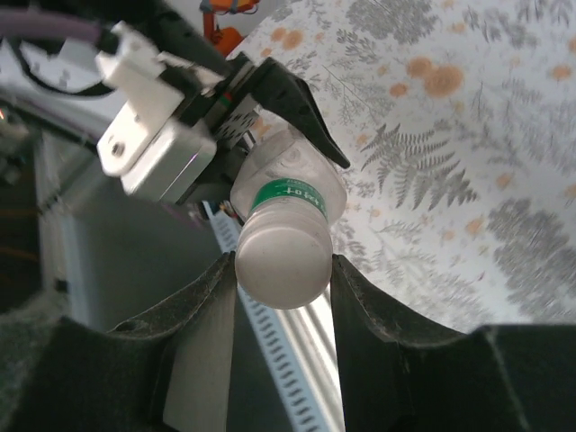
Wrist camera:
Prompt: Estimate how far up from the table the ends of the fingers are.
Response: I'd estimate 288 mm.

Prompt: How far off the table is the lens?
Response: It's 414 mm up.

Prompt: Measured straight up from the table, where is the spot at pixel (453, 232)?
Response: It's 0 mm up.

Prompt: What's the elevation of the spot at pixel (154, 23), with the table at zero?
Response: Its height is 316 mm.

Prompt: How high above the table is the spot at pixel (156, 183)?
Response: Its height is 319 mm.

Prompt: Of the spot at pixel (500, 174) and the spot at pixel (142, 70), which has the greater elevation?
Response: It's the spot at pixel (142, 70).

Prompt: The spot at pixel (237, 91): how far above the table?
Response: Its height is 290 mm.

